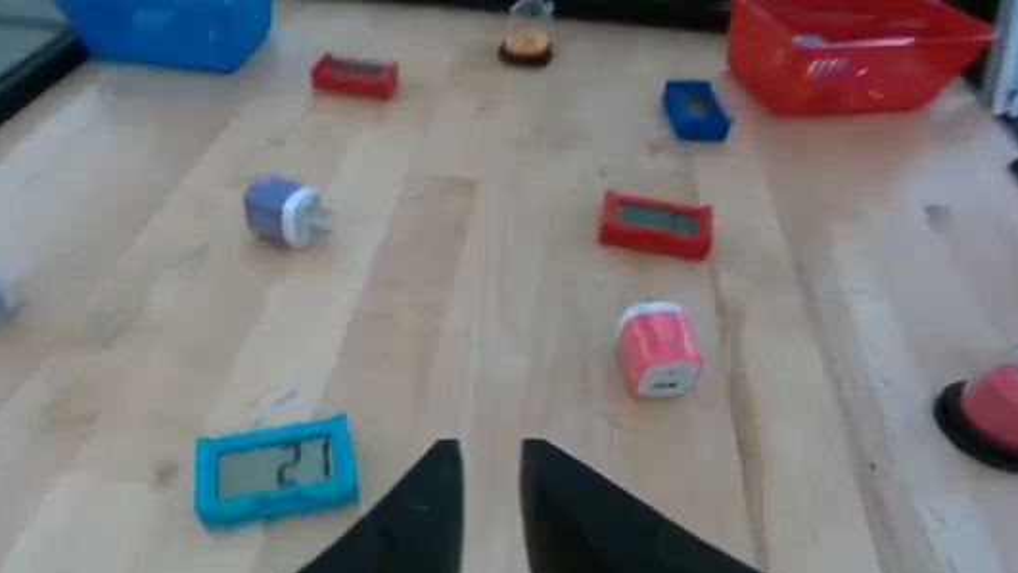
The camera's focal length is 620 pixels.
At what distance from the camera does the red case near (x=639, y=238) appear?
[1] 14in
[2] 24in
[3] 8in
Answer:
1
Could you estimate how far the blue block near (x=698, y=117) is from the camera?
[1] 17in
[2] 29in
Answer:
1
